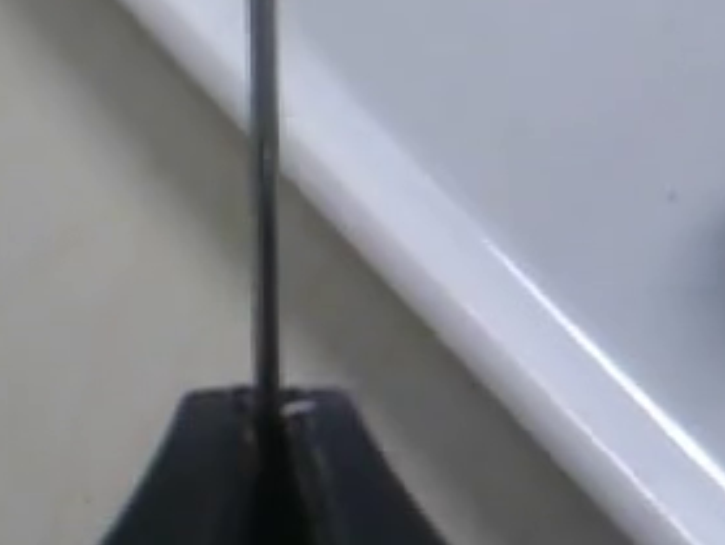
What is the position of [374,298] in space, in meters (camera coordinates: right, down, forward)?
(0.002, 0.004, 0.212)

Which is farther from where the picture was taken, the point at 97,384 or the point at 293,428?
the point at 97,384

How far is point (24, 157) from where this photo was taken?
0.22 m

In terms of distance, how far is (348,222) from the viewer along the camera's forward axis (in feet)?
0.69

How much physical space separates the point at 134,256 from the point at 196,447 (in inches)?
4.65

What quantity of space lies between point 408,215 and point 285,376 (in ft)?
0.11

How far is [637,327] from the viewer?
0.21 m

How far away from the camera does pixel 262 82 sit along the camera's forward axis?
0.22 m

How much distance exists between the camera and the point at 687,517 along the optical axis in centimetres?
20.0

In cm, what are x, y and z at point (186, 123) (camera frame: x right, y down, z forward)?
(-3.1, -2.6, 22.1)

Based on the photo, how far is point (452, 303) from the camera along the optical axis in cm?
20.7

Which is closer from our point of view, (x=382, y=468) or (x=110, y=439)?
(x=382, y=468)

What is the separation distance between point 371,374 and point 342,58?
2.15 inches

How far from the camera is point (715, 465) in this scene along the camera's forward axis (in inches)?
8.00

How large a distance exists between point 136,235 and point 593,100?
80 mm

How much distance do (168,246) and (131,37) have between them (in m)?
0.04

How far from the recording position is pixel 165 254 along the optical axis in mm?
217

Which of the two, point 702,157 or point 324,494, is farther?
point 702,157

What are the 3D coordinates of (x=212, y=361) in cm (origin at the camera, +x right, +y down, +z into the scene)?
(-2.5, 1.5, 21.3)

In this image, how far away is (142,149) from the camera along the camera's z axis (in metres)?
0.22
